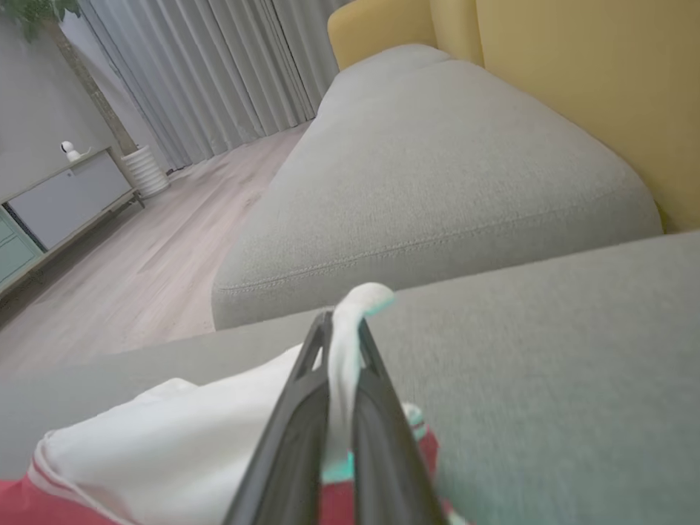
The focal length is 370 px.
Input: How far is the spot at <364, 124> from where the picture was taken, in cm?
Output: 79.6
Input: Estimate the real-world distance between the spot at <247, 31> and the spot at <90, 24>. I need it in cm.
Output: 138.9
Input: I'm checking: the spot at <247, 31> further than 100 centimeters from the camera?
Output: yes
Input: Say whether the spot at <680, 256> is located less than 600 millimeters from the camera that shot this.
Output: yes
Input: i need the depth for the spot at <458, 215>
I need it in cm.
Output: 42.1
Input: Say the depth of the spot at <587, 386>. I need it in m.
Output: 0.170
